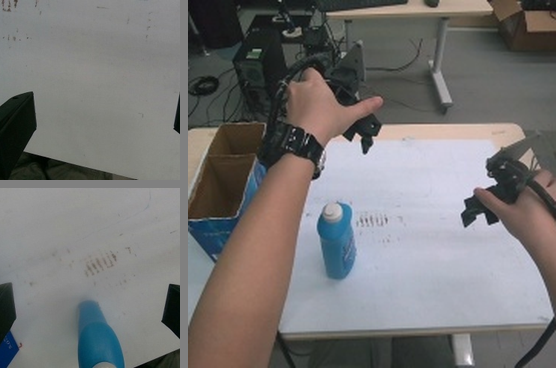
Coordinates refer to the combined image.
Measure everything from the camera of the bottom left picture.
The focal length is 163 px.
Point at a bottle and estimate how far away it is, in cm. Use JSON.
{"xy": [98, 338], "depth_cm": 19.2}
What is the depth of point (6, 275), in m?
0.340
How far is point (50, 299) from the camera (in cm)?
34.3
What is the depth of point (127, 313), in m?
0.345
